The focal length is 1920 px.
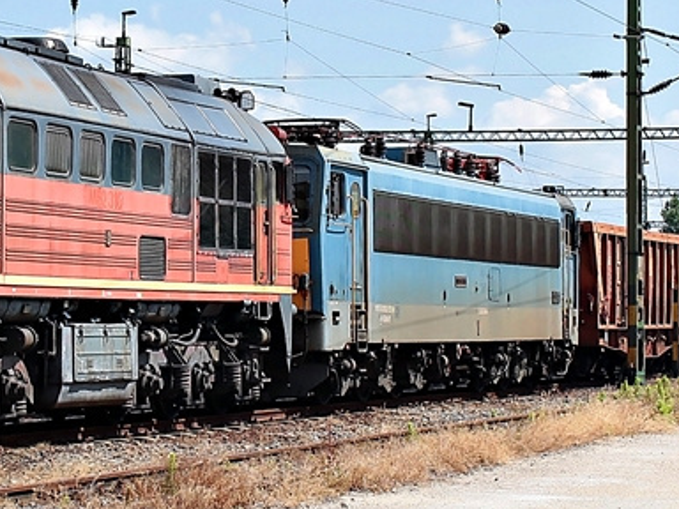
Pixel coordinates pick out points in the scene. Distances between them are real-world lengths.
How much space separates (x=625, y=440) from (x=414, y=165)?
28.1 feet

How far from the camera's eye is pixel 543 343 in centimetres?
3714

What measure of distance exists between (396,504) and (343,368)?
12409mm

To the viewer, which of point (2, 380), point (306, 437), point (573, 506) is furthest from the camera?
point (306, 437)

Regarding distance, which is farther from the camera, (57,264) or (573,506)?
(57,264)

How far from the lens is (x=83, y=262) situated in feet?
65.7

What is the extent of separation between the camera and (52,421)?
73.7 ft

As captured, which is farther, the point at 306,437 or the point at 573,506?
the point at 306,437

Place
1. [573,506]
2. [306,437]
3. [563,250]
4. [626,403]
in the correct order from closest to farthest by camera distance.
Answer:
[573,506] → [306,437] → [626,403] → [563,250]

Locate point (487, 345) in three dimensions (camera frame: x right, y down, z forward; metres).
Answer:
(2.57, 1.59, 33.73)

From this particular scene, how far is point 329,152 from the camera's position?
2701 cm

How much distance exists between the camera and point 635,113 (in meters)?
31.0

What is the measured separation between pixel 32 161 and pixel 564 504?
6.60m

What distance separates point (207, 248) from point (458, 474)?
5.61m

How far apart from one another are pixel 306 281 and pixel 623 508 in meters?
11.2

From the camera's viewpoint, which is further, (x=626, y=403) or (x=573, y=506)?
(x=626, y=403)

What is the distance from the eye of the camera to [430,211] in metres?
30.3

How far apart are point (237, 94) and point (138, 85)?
10.3 ft

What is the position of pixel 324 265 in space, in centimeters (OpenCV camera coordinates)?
(-21, 16, 2641)

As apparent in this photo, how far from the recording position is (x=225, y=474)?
50.9ft

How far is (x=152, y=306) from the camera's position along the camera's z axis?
2200 cm

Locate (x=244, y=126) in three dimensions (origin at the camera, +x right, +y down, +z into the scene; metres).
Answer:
(-1.20, -1.63, 24.41)

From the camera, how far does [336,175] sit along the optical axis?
88.4 ft
